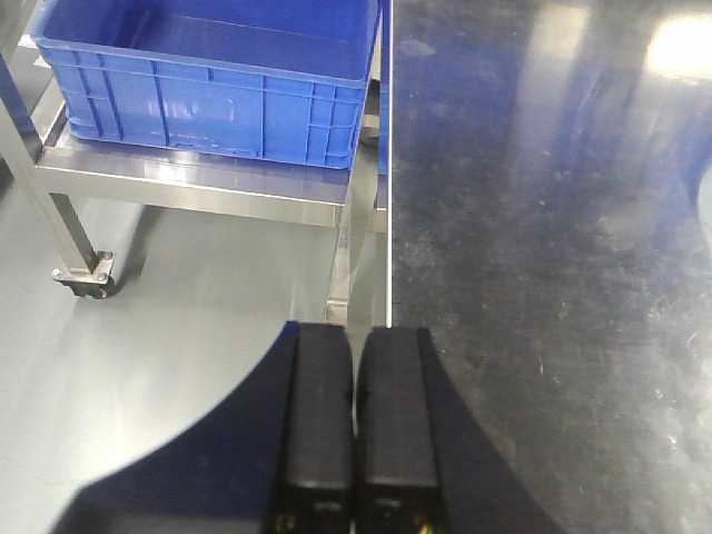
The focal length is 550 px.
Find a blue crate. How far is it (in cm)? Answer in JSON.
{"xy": [246, 78], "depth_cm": 70.2}
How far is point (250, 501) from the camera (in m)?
0.065
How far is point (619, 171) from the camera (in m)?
0.315
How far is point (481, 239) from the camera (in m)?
0.275
